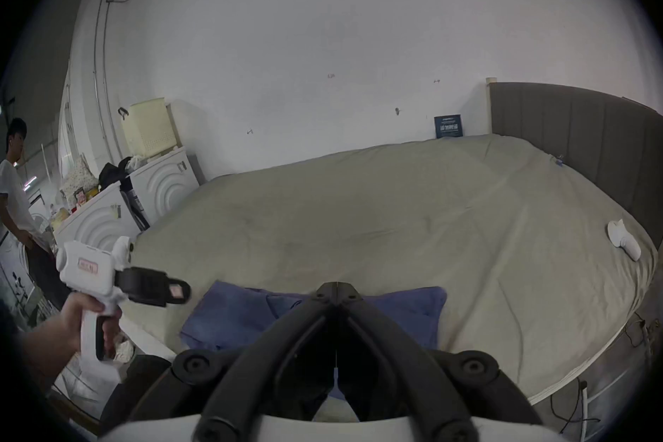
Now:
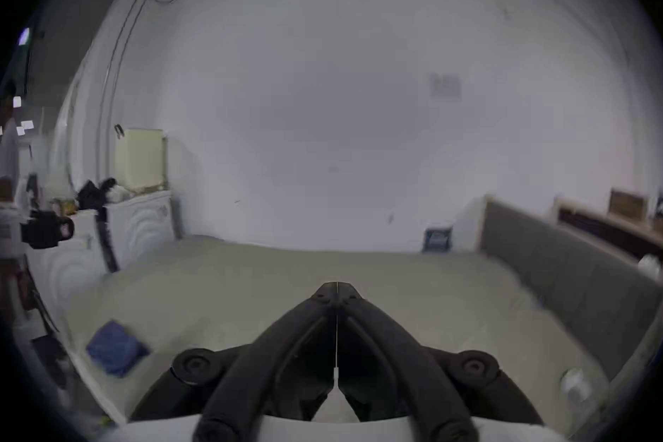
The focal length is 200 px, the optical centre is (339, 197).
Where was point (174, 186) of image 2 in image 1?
[187, 142]
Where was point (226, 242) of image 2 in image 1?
[247, 173]
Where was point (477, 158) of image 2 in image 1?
[470, 45]
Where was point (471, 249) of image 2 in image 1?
[484, 131]
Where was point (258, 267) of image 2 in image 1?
[278, 177]
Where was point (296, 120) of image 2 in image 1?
[286, 42]
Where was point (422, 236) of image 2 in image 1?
[432, 124]
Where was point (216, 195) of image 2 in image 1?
[228, 133]
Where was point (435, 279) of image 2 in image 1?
[449, 153]
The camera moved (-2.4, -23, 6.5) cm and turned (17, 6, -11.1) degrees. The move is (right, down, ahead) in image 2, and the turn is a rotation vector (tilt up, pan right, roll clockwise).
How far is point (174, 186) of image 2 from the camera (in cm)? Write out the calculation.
In image 1: (187, 142)
Lens distortion: too large to triangulate
Depth by eye ≈ 127.6 cm
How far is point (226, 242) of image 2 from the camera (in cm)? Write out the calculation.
In image 1: (247, 173)
Lens distortion: too large to triangulate
Depth by eye ≈ 120.3 cm
